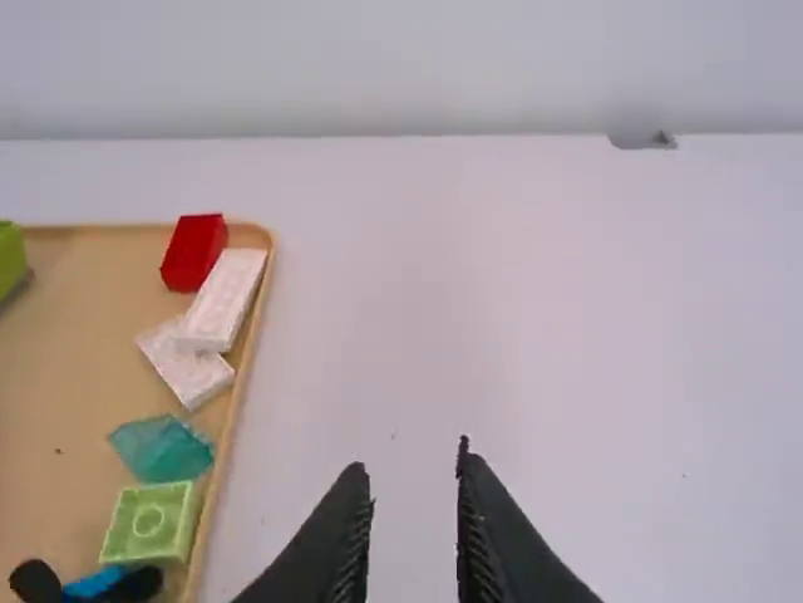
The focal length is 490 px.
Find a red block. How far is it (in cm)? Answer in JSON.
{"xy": [198, 239], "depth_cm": 35.3}
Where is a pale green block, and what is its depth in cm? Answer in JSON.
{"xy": [154, 520], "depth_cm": 21.7}
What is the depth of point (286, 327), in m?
0.327
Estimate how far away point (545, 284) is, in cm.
35.5
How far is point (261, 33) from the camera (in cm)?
46.3
